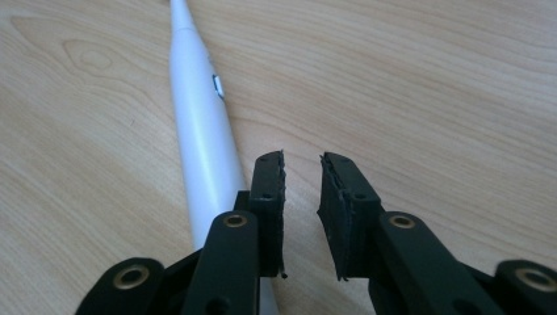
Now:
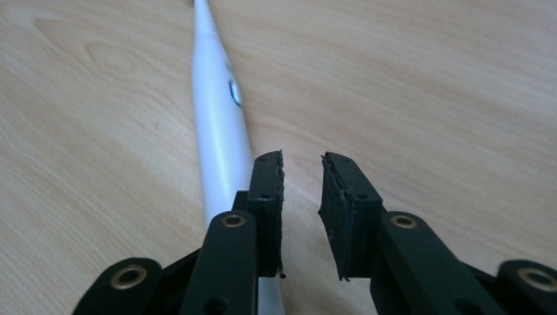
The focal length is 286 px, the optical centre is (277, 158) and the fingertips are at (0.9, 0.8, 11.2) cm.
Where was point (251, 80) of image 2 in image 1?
[231, 74]
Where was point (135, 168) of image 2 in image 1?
[110, 166]
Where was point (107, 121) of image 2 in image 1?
[81, 118]
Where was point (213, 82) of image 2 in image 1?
[193, 76]
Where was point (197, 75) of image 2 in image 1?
[176, 69]
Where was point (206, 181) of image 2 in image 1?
[189, 180]
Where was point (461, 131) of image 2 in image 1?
[445, 122]
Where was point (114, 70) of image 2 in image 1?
[91, 66]
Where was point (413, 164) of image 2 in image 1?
[396, 156]
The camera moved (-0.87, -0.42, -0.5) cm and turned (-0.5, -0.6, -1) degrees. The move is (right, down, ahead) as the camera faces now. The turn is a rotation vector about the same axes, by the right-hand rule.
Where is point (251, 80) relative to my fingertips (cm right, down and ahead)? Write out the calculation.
Match in image 1: (231, 74)
Lens distortion: small
Without the rotation = (231, 74) rotated by (0.5, 0.6, 1) degrees = (235, 71)
Parallax in x = 235 - 251 = -16 px
Pixels from centre = 235 - 277 = -42 px
Depth = (focal length * move right - pixels from centre * move ahead) / parallax = (286 * (-0.87) - (-42) * (-0.5)) / (-16) = (-248.82 - 21) / (-16) = -269.82 / (-16) = 16.9 cm
Right of the camera = (x - centre x) * depth / focal length = (251 - 277) * 16.9 / 286 = -1.5 cm
Down from the camera = (y - centre y) * depth / focal length = (80 - 158) * 16.9 / 286 = -4.6 cm
From the fingertips = (right, down, depth) - fingertips = (-1.5, -4.6, 16.9) - (0.9, 0.8, 11.2) = (-2.4, -5.4, 5.7) cm
Between the fingers? no
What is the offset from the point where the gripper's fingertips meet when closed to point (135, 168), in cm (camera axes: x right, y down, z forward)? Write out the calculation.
Match in image 1: (110, 166)
Lens distortion: small
Without the rotation = (110, 166) rotated by (0.5, 0.6, 1) degrees = (114, 161)
Parallax in x = 114 - 135 = -21 px
Pixels from centre = 114 - 277 = -163 px
Depth = (focal length * move right - pixels from centre * move ahead) / parallax = (286 * (-0.87) - (-163) * (-0.5)) / (-21) = (-248.82 - 81.5) / (-21) = -330.32 / (-21) = 15.7 cm
Right of the camera = (x - centre x) * depth / focal length = (135 - 277) * 15.7 / 286 = -7.8 cm
Down from the camera = (y - centre y) * depth / focal length = (168 - 158) * 15.7 / 286 = 0.5 cm
From the fingertips = (right, down, depth) - fingertips = (-7.8, 0.5, 15.7) - (0.9, 0.8, 11.2) = (-8.7, -0.3, 4.5) cm
Between the fingers? no
